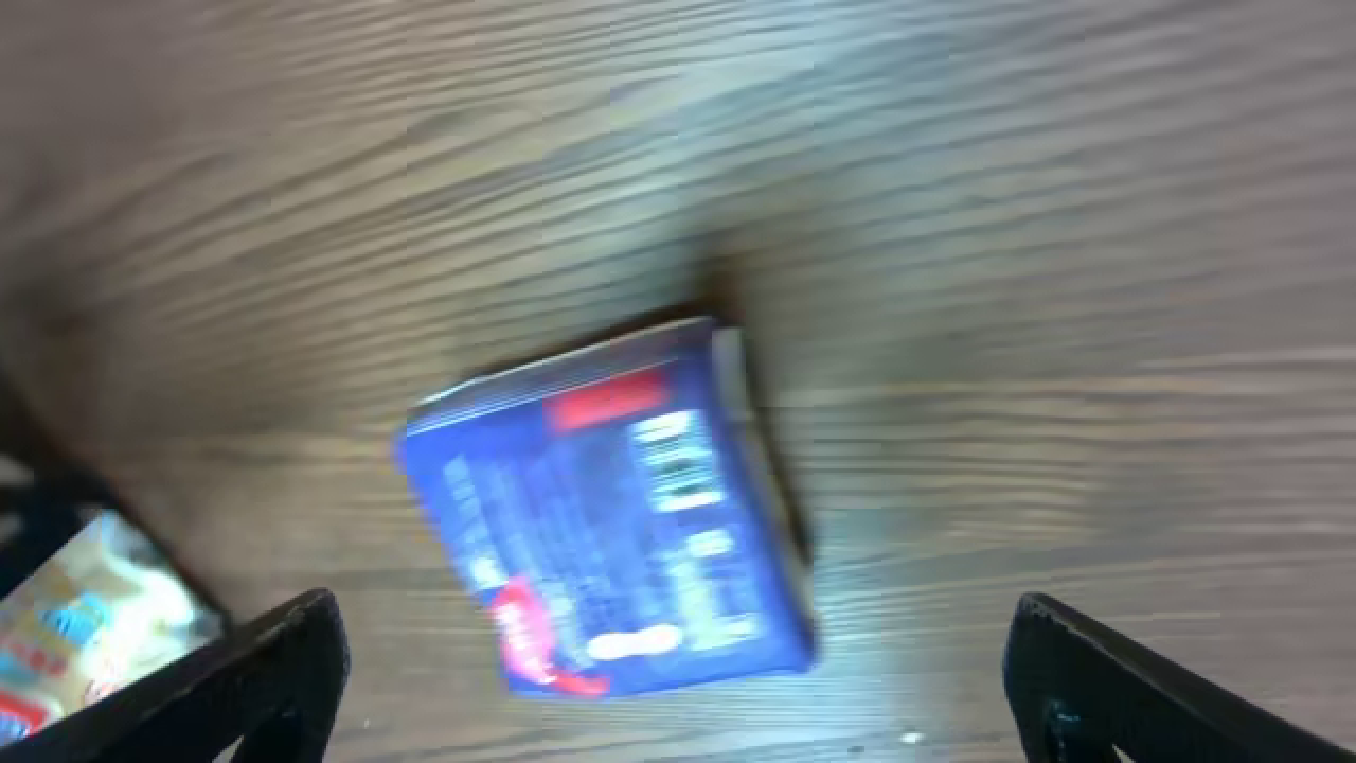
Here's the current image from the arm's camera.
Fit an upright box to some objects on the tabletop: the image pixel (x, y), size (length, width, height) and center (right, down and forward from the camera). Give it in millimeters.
1. colorful printed package: [615, 511]; [132, 120, 51]; [-22, 51, 265] mm

